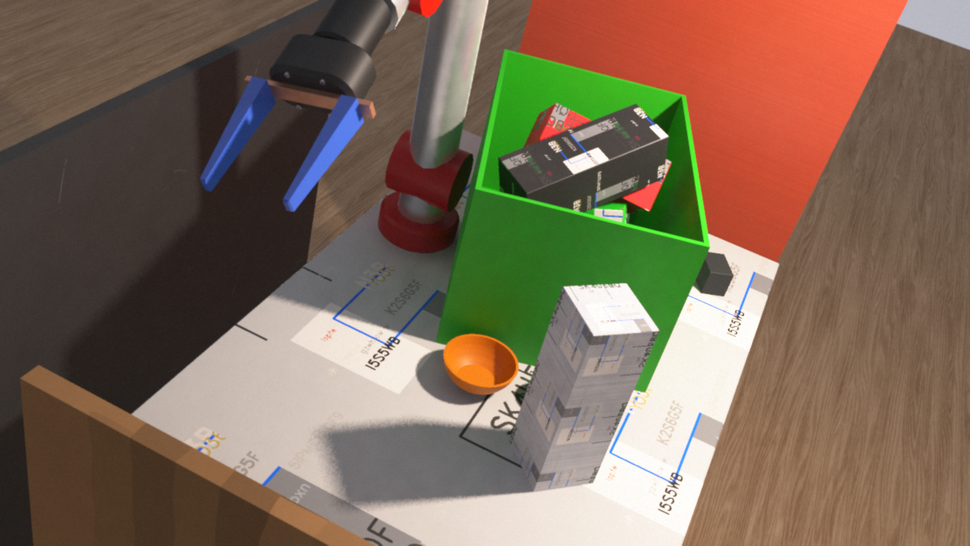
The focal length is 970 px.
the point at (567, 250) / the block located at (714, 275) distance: 36.8 cm
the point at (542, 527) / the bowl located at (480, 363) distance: 23.1 cm
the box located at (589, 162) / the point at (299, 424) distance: 42.6 cm
